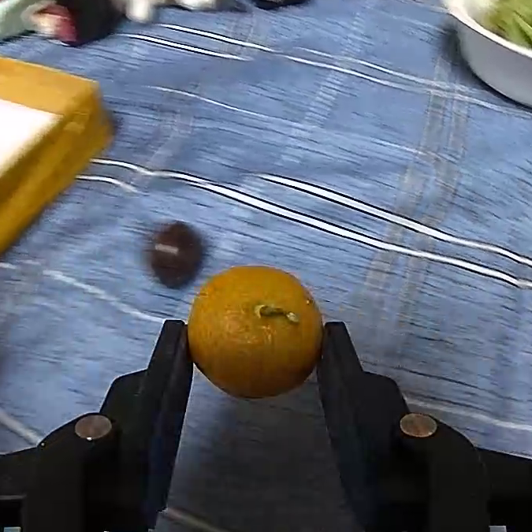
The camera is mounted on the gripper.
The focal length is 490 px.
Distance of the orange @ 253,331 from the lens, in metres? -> About 0.105 metres.
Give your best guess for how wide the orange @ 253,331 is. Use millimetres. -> About 31 millimetres.
